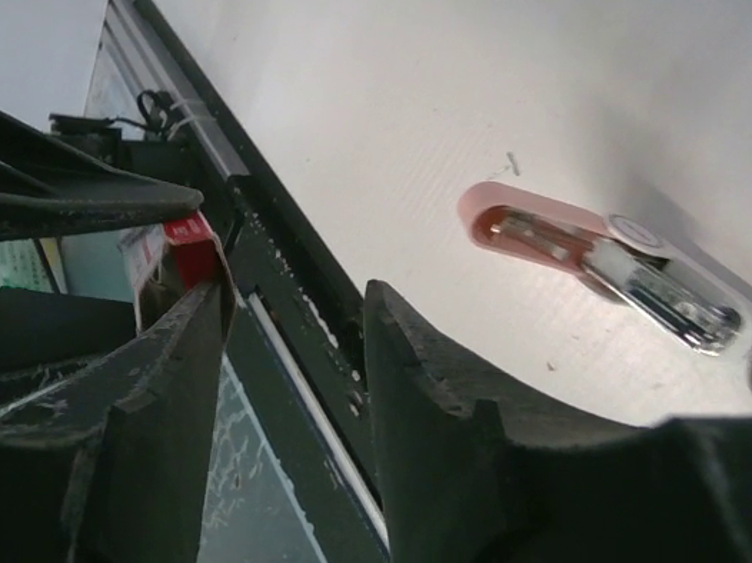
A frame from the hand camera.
range to the stapler at (604, 263) from gripper tips	0.15 meters
